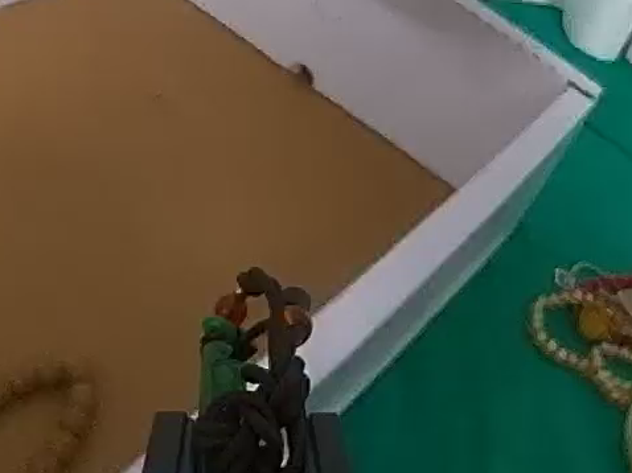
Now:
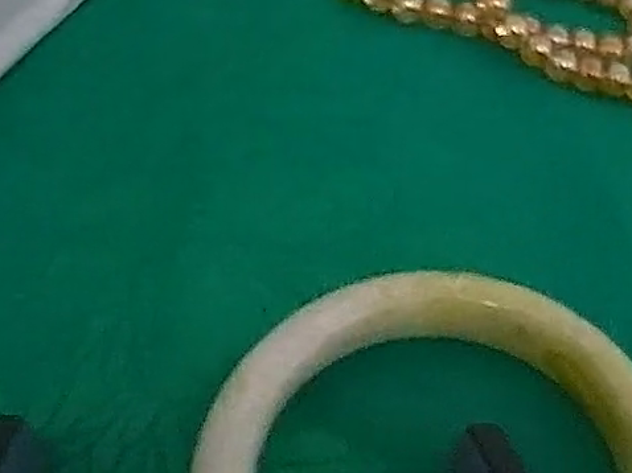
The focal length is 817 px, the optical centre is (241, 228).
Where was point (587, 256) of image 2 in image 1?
out of view
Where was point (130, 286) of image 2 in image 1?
[461, 454]
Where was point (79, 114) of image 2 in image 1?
[436, 377]
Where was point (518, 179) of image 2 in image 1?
[593, 444]
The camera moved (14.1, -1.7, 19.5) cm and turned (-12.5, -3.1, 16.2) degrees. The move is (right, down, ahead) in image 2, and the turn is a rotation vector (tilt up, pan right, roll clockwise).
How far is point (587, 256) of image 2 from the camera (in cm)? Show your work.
In image 1: out of view, so can't triangulate
Estimated depth ≈ 13.9 cm
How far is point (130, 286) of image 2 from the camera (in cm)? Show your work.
In image 1: (461, 454)
Lens distortion: too large to triangulate
Estimated depth ≈ 13.2 cm
